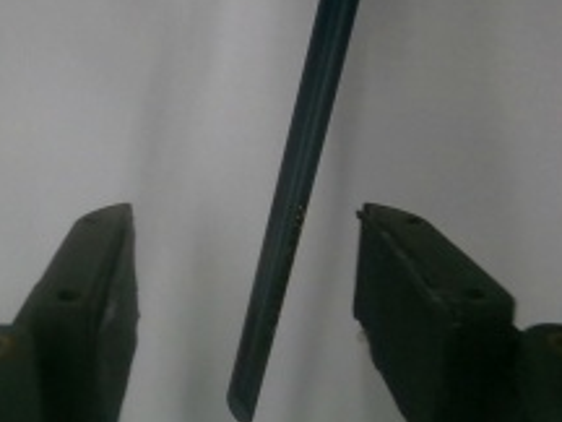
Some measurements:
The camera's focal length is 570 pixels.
**Question:** How far would I have to move to get from the spot at pixel column 355, row 82 to the spot at pixel column 404, row 183 in a straight line, in cm?
**Answer:** It's about 3.5 cm.

**Question:** What distance separates the spot at pixel column 355, row 82 from the camera, in cm?
**Answer:** Maybe 18.1 cm.

**Question:** the spot at pixel column 404, row 168 further than 10 cm from cam
**Answer:** yes

**Question:** The spot at pixel column 170, row 316 farther than the spot at pixel column 526, row 363 by, in cm?
**Answer:** 8.4 cm, approximately.

**Question:** Estimate, in the real 3D scene, the distance from the spot at pixel column 209, row 196 to the spot at pixel column 404, row 168. Report lengths in cm.
**Answer:** Approximately 5.8 cm.

